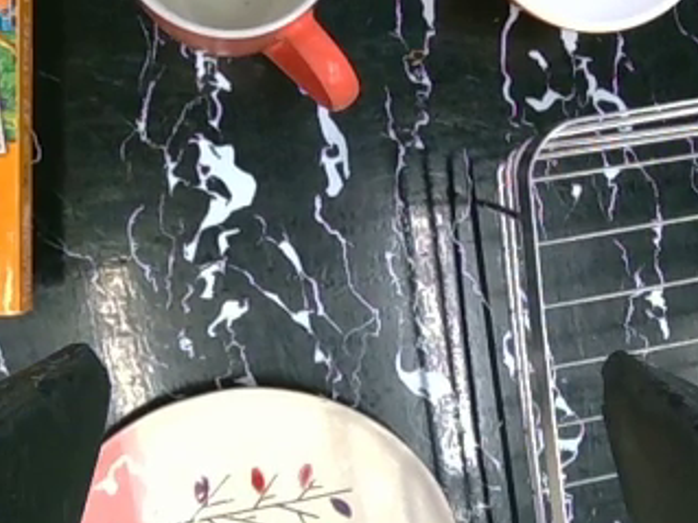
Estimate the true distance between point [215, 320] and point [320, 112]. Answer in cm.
approx. 11.1 cm
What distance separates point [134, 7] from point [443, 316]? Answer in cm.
approx. 20.6 cm
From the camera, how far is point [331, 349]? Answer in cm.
approx. 41.6 cm
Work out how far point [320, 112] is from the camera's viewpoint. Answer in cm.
approx. 40.5 cm
